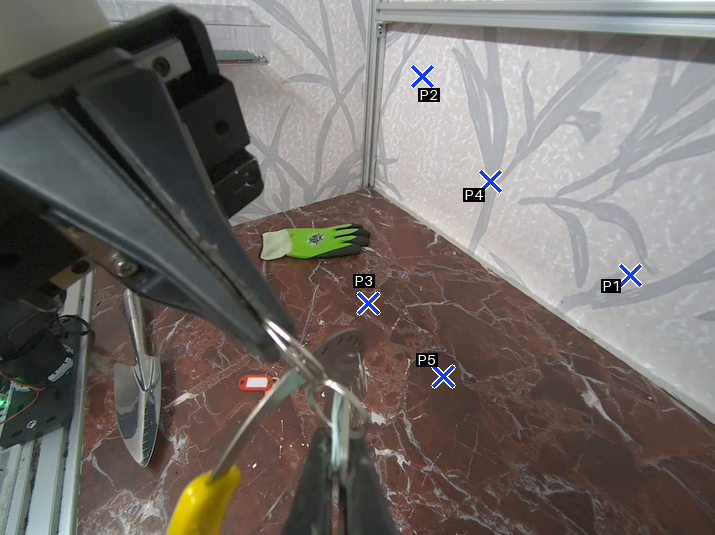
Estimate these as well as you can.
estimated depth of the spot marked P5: 44.7 centimetres.
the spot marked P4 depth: 62.6 centimetres.
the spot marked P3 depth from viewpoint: 54.8 centimetres.
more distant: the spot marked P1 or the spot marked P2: The spot marked P2.
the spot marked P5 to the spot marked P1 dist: 31.7 centimetres.
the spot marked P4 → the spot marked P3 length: 34.2 centimetres.
